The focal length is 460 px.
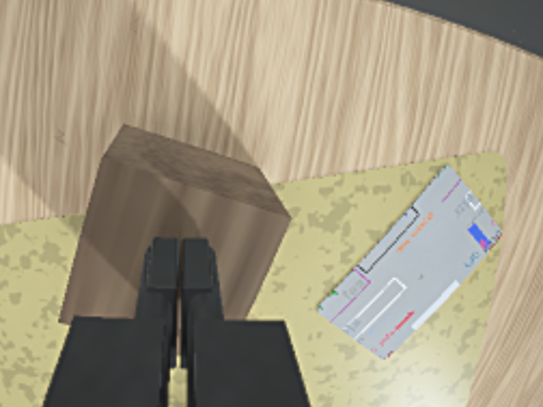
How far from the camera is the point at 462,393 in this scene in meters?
0.246

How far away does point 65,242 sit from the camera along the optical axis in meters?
0.170

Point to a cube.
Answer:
(177, 209)

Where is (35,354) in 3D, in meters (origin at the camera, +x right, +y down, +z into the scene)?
(-0.106, 0.071, 0.184)

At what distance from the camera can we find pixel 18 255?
0.549 ft

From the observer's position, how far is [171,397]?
0.674 feet

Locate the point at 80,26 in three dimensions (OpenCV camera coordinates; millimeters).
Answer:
(-65, -63, 145)

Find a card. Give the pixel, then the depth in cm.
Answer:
(412,265), 20.4 cm

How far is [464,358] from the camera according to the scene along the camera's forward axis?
23.5 cm

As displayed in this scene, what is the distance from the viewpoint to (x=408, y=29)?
0.554 ft

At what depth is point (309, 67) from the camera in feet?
0.546

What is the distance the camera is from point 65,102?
0.500 ft
